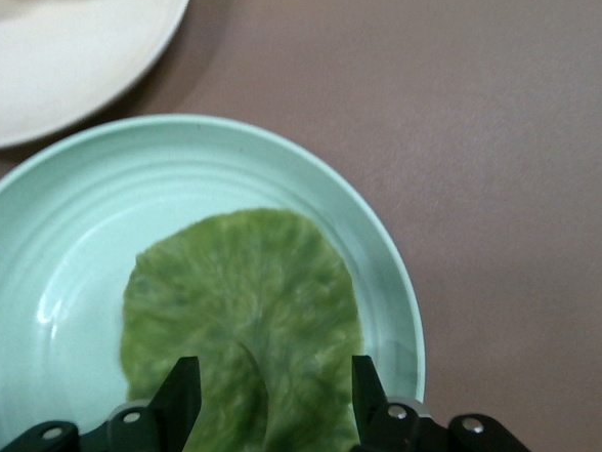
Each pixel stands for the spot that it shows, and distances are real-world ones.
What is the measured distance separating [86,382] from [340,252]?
119mm

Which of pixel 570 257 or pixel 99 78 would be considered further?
pixel 570 257

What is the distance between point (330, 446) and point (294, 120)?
0.147m

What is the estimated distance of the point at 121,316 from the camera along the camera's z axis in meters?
0.167

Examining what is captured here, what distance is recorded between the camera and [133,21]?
186 mm

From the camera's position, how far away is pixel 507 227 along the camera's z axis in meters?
0.198

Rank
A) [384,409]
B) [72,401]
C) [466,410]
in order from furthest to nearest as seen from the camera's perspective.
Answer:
[466,410]
[72,401]
[384,409]

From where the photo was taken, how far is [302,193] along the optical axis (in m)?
0.173

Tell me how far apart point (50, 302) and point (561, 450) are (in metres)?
0.240

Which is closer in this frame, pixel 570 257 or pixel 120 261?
pixel 120 261

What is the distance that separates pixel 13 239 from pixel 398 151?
176 mm

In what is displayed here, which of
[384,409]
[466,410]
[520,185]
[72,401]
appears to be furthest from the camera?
[520,185]

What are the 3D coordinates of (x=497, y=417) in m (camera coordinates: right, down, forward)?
(0.091, 0.089, 0.182)

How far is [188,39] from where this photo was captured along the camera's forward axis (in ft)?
0.654

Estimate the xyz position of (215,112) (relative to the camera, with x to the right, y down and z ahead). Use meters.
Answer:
(-0.042, -0.056, 0.195)

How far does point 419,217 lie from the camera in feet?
0.642

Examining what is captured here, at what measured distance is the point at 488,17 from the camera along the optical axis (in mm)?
214

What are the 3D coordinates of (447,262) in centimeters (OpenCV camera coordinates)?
(7.2, 1.8, 19.3)

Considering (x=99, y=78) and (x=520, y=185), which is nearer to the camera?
(x=99, y=78)

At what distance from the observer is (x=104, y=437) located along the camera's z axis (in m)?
0.108

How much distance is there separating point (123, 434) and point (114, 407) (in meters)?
0.069

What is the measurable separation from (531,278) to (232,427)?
0.156 metres

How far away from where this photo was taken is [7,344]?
15.8 centimetres
